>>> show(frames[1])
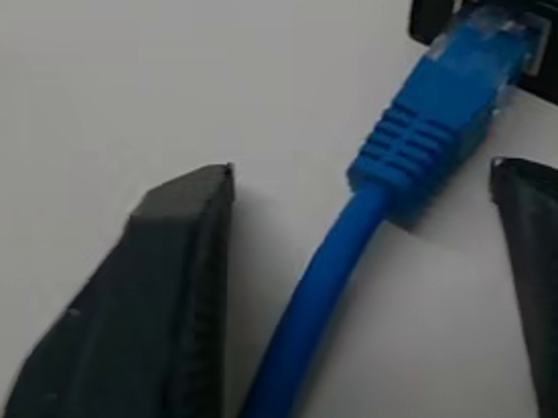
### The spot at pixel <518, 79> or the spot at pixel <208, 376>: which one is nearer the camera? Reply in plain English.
The spot at pixel <208, 376> is nearer the lens.

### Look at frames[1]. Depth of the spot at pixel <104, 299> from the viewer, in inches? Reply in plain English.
That's 2.8 inches.

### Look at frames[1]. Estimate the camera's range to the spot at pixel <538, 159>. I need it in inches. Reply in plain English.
I'd say 4.5 inches.

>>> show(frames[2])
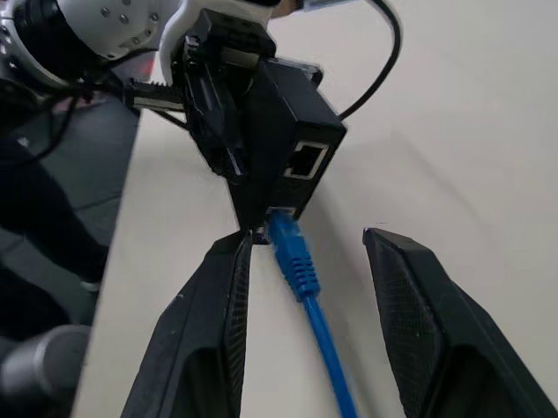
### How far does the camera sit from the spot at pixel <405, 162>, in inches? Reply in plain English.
Roughly 11.1 inches from the viewpoint.

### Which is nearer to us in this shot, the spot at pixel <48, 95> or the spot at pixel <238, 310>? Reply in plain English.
The spot at pixel <238, 310> is the nearer one.

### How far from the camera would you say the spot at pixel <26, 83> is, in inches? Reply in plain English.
That's 9.2 inches.

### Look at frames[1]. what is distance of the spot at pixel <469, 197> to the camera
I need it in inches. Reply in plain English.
I'd estimate 4.4 inches.

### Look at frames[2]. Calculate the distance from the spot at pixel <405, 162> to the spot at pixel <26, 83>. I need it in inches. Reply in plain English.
About 11.2 inches.

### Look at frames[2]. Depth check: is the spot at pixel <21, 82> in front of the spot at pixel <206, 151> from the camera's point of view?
no

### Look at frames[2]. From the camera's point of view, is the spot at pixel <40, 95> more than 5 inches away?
yes

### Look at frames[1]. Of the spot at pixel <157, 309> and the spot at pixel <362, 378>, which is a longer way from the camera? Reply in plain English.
That would be the spot at pixel <362, 378>.

